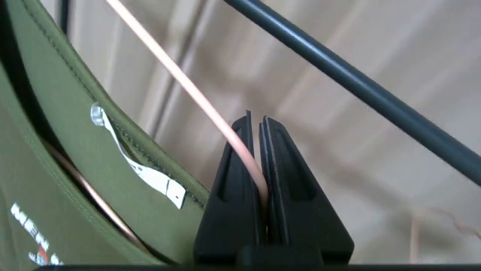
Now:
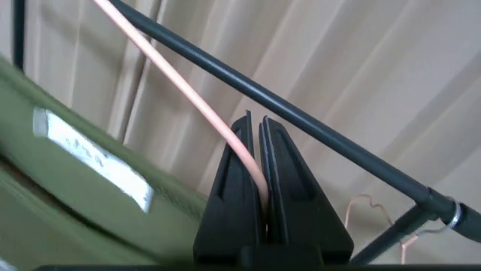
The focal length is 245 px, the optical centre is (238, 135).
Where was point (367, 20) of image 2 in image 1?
out of view
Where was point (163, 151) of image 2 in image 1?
[201, 132]
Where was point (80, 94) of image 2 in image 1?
[118, 63]
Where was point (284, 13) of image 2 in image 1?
out of view
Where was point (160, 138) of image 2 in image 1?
[200, 119]
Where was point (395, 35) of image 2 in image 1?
out of view
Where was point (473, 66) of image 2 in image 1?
out of view
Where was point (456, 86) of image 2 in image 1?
out of view
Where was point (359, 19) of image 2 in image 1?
out of view
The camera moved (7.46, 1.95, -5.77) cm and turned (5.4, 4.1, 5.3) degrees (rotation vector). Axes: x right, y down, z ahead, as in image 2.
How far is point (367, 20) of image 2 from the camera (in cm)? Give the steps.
In image 1: out of view, so can't triangulate
Depth by eye ≈ 41.2 cm
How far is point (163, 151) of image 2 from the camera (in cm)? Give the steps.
In image 1: (201, 132)
Lens distortion: small
Corrected for the turn = (201, 132) rotated by (-5.4, -4.1, -5.3) degrees = (184, 160)
Shift in x = 184 - 163 = 21 px
Pixels from centre = 184 - 238 = -54 px
Depth = (focal length · move right - pixels from centre · move ahead) / shift = (245 · 7.46 - (-54) · (-5.77)) / 21 = (1827.7 - 311.58) / 21 = 1516.12 / 21 = 72.2 cm
